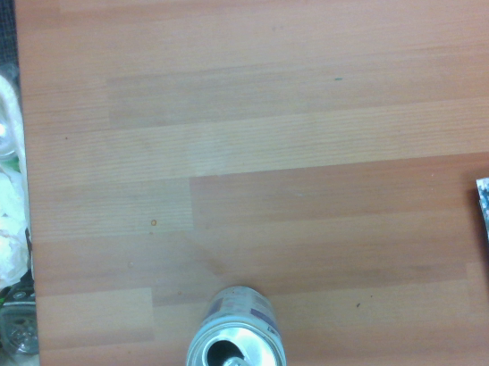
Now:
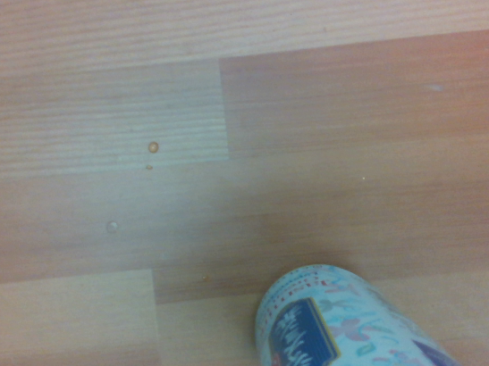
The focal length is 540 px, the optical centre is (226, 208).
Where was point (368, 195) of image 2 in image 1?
[266, 249]
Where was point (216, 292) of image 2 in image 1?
[185, 300]
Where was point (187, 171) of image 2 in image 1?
[171, 235]
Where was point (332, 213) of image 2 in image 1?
[247, 259]
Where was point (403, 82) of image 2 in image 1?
[284, 191]
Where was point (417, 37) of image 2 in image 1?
[291, 168]
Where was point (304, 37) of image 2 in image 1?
[233, 168]
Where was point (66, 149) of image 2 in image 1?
[108, 223]
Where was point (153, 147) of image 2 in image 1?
[153, 222]
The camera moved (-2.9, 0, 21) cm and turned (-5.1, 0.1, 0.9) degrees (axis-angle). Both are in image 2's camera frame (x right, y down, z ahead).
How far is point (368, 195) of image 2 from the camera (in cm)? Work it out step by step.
In image 1: (266, 249)
Lens distortion: small
With the camera's turn undone = (266, 249) rotated by (5.1, -0.1, -0.9) degrees = (265, 200)
Parallax in x = 265 − 368 = -103 px
Pixels from centre = 265 − 226 = 39 px
Depth = (focal length × move right − pixels from centre × move ahead) / parallax = (540 × (-2.9) − 39 × 21) / (-103) = (-1566 − 819) / (-103) = -2385 / (-103) = 23.2 cm
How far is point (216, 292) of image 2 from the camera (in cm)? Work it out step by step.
In image 1: (185, 300)
Lens distortion: small
With the camera's turn undone = (185, 300) rotated by (5.1, -0.1, -0.9) degrees = (186, 252)
Parallax in y = 252 − 292 = -40 px
Pixels from centre = 252 − 208 = 44 px
Depth = (focal length × move down − pixels from centre × move ahead) / parallax = (540 × 0 − 44 × 21) / (-40) = (0 − 924) / (-40) = -924 / (-40) = 23.1 cm
